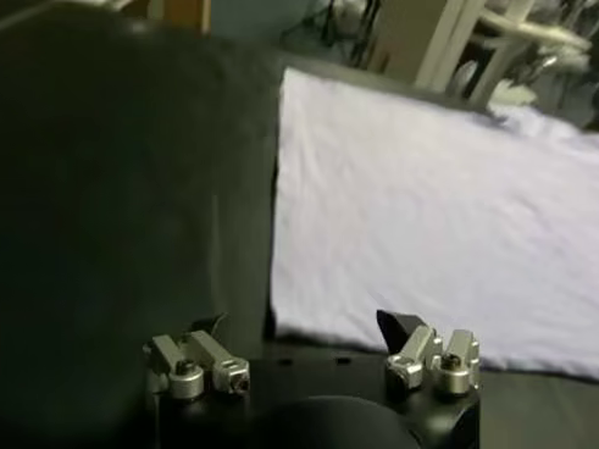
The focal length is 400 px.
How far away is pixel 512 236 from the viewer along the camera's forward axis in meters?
0.39

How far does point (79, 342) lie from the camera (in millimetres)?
221

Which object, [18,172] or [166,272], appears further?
[18,172]

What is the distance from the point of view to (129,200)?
1.034ft

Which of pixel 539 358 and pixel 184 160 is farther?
pixel 184 160

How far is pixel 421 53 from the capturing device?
1279 mm

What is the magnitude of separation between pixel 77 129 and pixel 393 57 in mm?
1263

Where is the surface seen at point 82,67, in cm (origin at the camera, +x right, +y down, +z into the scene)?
(-25.6, -18.4, 46.3)

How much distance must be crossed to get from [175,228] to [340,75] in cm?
43.3

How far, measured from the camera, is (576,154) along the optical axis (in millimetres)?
607

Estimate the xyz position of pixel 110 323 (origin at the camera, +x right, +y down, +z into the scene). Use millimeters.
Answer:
(-112, 59, 233)

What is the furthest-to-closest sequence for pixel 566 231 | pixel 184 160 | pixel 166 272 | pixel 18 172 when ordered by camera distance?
pixel 566 231, pixel 184 160, pixel 18 172, pixel 166 272

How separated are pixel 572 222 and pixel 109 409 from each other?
47.3cm

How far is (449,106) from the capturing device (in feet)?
2.06

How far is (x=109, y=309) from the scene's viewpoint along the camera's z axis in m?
0.24

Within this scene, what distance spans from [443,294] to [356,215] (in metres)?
0.10

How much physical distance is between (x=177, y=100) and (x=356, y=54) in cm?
158.5

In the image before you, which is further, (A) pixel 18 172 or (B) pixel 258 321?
(A) pixel 18 172

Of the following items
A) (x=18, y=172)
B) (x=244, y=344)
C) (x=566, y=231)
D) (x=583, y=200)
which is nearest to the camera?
(x=244, y=344)

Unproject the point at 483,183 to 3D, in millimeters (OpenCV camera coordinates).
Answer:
(211, -46, 462)

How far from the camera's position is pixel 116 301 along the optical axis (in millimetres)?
245

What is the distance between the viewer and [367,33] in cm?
171.1

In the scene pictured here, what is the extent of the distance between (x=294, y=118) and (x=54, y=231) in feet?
0.95
